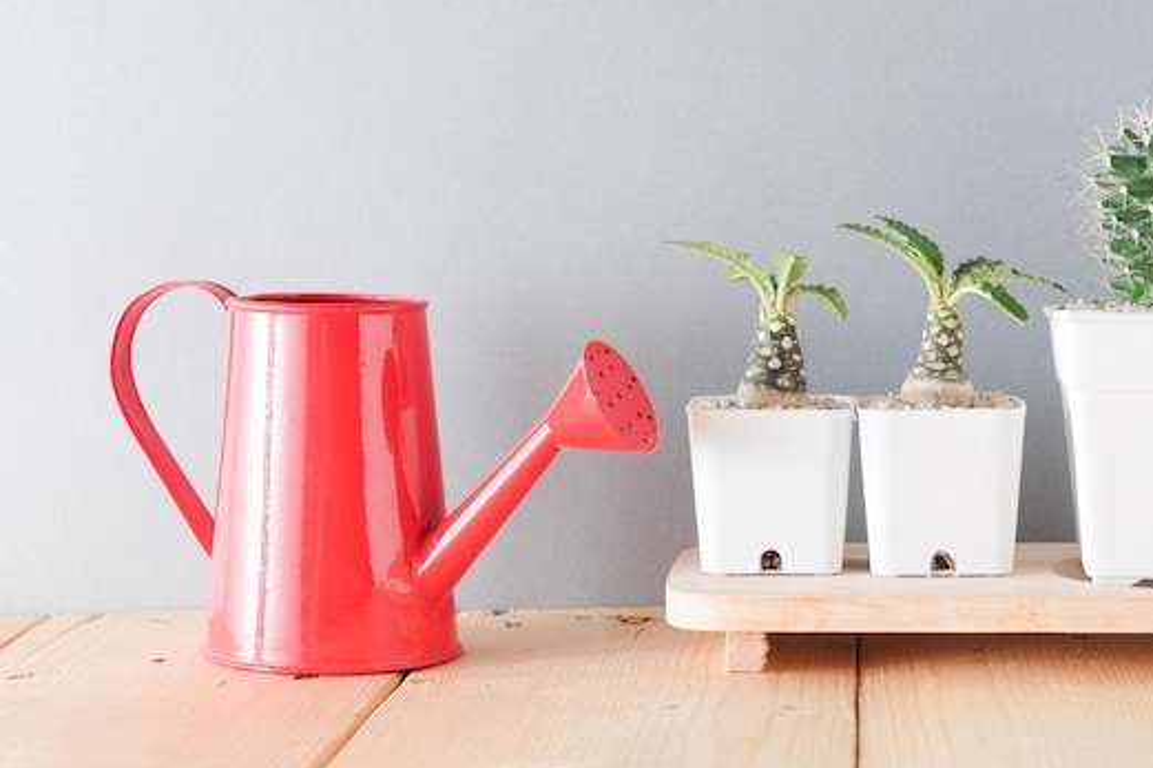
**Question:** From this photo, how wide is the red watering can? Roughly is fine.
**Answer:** Roughly 17 cm.

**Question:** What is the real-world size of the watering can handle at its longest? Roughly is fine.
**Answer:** Roughly 10 cm.

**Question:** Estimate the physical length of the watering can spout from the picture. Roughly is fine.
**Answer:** Roughly 10 cm.

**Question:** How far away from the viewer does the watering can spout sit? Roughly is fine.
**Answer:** Roughly 94 cm.

